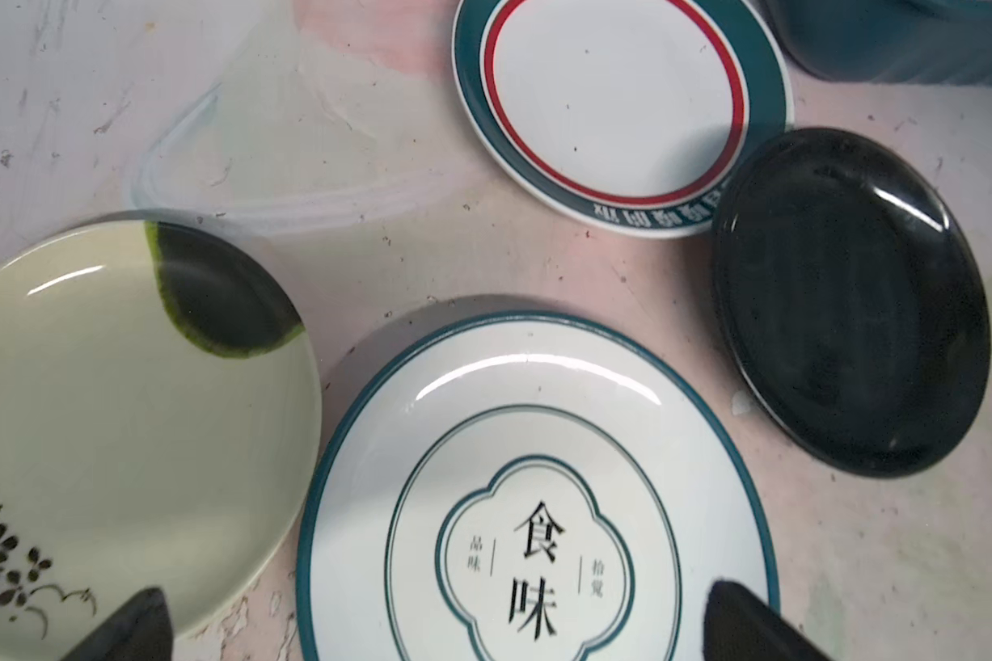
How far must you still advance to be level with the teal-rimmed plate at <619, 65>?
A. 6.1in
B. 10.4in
B
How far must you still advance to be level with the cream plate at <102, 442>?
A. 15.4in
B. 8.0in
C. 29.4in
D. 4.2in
D
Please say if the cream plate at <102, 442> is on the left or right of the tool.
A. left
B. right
A
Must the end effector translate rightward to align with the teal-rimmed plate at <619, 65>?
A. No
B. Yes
B
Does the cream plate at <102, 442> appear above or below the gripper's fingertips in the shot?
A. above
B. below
A
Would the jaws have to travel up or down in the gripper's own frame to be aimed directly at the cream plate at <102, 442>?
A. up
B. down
B
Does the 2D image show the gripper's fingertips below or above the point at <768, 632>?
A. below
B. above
B
